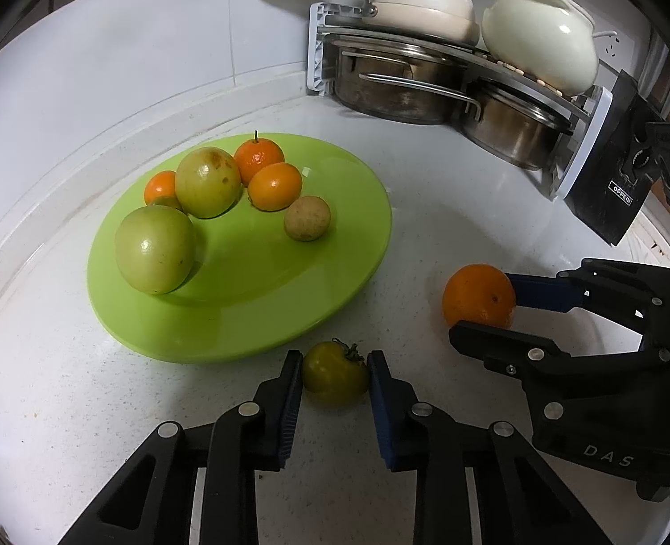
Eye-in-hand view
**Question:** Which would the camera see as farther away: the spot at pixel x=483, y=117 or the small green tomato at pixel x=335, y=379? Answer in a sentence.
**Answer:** Looking at the spot at pixel x=483, y=117 and the small green tomato at pixel x=335, y=379, the one further back is the spot at pixel x=483, y=117.

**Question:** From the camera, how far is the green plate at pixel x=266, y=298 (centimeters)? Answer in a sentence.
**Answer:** The green plate at pixel x=266, y=298 lies at roughly 13.6 cm from the camera.

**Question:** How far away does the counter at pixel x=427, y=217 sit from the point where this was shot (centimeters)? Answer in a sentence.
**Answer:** In camera coordinates, the counter at pixel x=427, y=217 has a depth of 20.2 cm.

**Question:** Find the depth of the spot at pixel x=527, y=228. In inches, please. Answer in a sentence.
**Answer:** Seen from the camera, the spot at pixel x=527, y=228 lies at a depth of 8.3 in.

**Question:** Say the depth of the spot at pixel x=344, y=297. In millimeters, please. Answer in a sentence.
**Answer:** Along the camera's viewing axis, the spot at pixel x=344, y=297 is 130 mm out.

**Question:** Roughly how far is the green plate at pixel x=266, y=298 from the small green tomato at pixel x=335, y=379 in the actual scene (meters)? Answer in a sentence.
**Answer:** The distance from the green plate at pixel x=266, y=298 to the small green tomato at pixel x=335, y=379 is 0.058 m.

